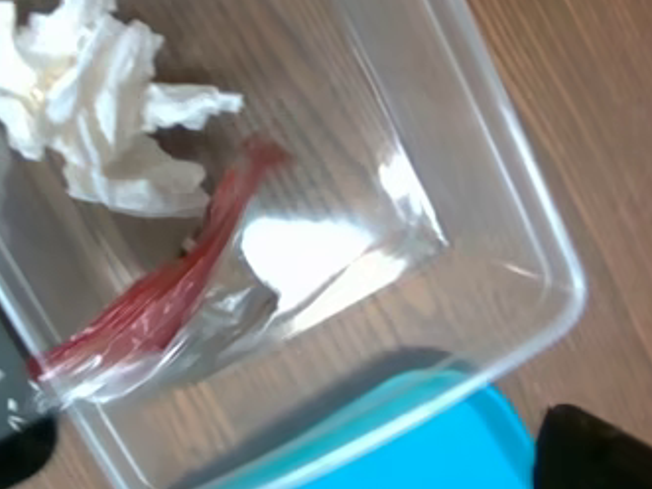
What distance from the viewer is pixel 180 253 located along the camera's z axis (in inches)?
12.28

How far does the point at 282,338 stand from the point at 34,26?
0.615 ft

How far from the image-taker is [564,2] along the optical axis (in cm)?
32.6

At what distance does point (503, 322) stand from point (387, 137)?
0.11m

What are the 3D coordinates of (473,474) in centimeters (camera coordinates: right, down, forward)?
(7.6, 12.0, 35.8)

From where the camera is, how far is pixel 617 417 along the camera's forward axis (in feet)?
1.22

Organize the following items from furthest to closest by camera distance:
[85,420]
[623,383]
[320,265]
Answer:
[623,383] > [320,265] > [85,420]

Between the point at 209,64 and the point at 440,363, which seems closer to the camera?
the point at 209,64

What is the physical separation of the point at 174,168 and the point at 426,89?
132 mm

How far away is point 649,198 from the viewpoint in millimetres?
352

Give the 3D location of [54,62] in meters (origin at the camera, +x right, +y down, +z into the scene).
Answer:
(-0.112, -0.075, 0.247)

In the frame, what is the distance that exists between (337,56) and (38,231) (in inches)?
6.66

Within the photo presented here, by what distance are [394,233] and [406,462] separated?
0.12 m

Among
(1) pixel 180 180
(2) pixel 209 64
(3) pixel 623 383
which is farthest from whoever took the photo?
(3) pixel 623 383

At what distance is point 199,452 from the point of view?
332 millimetres

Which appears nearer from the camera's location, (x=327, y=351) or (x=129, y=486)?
(x=129, y=486)

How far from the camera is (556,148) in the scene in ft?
1.11

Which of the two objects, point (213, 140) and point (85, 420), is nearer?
point (85, 420)

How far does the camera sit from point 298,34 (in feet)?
1.00

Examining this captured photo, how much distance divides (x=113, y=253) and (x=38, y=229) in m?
0.04

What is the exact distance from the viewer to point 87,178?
0.25 m

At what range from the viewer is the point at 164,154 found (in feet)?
0.91

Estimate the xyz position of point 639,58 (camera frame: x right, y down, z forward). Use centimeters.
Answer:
(15.5, -9.4, 33.8)
